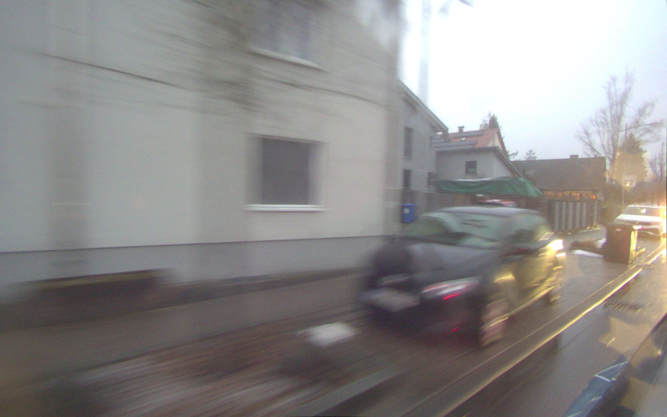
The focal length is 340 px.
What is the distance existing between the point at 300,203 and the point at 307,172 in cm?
63

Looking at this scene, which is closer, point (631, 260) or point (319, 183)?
point (319, 183)

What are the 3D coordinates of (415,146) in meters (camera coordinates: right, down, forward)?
(6.31, -4.05, 25.19)

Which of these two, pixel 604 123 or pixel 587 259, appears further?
pixel 604 123

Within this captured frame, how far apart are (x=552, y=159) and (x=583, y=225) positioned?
3892 cm

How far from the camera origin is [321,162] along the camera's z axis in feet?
23.1

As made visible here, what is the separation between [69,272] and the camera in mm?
4873

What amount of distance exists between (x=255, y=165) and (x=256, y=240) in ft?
4.39

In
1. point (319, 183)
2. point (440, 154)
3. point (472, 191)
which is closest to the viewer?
point (319, 183)

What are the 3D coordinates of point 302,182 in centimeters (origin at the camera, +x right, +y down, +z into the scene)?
(-54, -42, 691)

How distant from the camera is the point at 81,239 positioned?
16.4 ft

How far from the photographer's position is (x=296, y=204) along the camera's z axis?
6.86m

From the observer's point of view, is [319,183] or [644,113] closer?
[319,183]

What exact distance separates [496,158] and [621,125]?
15600 millimetres

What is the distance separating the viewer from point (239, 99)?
8.12 feet

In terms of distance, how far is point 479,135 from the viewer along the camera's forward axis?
1597 inches

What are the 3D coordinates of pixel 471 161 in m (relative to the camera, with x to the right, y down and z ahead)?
(11.38, -3.32, 27.59)

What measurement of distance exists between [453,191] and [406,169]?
6.61 meters

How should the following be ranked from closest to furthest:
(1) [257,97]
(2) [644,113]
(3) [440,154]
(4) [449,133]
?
(1) [257,97] → (2) [644,113] → (3) [440,154] → (4) [449,133]

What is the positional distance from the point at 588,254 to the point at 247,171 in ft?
33.6

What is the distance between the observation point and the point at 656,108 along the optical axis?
10740 millimetres

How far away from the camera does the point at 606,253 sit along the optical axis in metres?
10.8

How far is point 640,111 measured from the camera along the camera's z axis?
11064 mm
